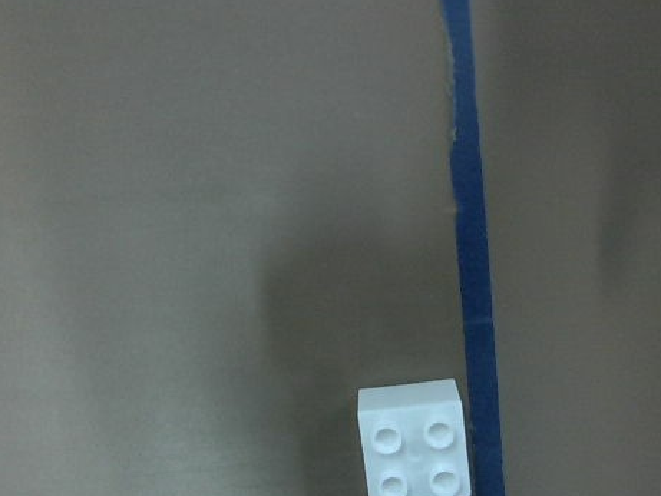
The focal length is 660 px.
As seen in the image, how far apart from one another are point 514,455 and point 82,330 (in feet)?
0.484

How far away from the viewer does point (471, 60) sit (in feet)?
0.653

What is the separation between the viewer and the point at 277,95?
20.3 cm

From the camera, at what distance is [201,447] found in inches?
8.72

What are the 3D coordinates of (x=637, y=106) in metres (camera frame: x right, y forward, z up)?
(0.092, 0.198, 0.043)

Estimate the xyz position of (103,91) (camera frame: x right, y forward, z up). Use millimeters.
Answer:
(-67, 205, 47)

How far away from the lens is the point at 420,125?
7.97 inches

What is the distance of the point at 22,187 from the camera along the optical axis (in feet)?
0.691

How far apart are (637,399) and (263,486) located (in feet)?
0.421

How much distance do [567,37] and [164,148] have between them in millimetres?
125

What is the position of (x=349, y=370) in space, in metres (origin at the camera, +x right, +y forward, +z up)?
(0.006, 0.216, -0.040)

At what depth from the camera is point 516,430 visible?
21.6cm

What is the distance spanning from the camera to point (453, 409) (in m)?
0.198

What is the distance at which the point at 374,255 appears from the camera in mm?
209

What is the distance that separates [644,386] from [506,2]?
129 millimetres

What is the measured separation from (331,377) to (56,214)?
100 millimetres

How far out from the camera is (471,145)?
0.202m
